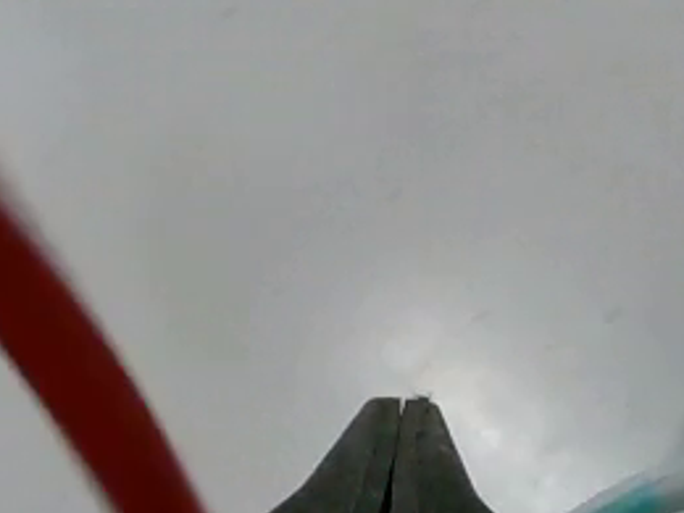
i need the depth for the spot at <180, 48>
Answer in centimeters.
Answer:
42.0
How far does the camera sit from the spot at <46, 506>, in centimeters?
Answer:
34.9
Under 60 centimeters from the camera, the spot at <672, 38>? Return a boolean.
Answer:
True
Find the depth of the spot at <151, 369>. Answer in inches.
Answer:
14.0
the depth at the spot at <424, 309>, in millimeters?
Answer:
326
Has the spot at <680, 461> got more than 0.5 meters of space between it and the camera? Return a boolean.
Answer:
False
